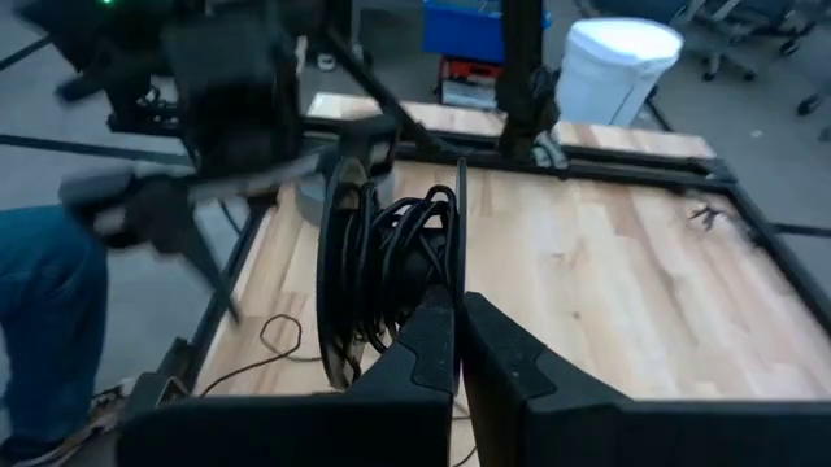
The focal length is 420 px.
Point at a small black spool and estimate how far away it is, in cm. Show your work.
Location: (387, 257)
Edges: (317, 272), (463, 275)
Apparent span = sqrt((463 - 317)^2 + (275 - 272)^2) = 146 px
Physical span ≈ 3.9 cm
Depth = focal length * physical span / apparent span = 420 * 3.9 / 146 = 11.2 cm
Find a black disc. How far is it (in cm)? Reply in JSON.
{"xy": [342, 345], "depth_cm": 11.7}
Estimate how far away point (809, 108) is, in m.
2.737
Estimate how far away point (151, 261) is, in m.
1.407
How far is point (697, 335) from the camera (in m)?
0.495
